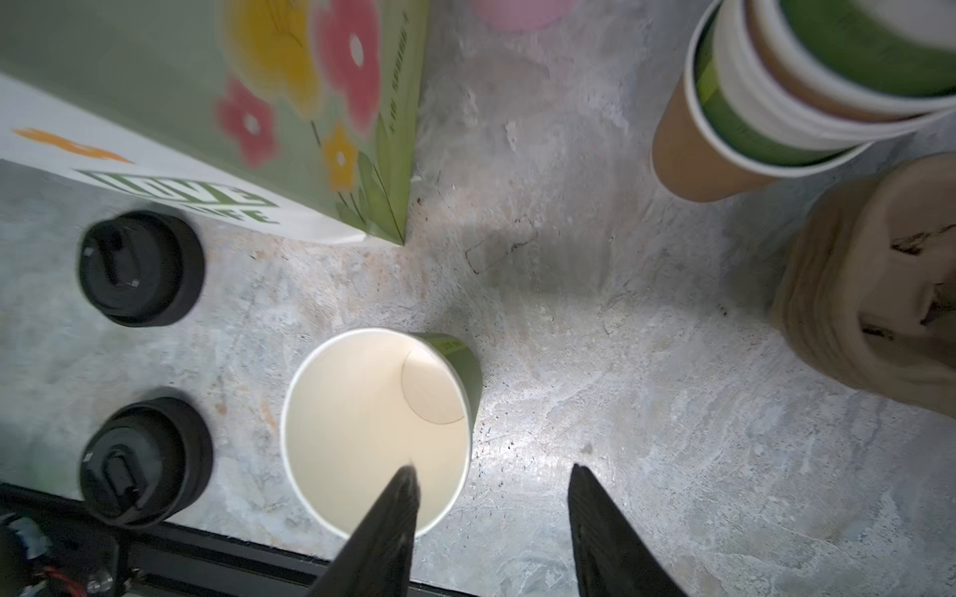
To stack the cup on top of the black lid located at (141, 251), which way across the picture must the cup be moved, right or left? left
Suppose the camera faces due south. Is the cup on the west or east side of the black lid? west
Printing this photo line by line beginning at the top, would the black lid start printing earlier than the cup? yes
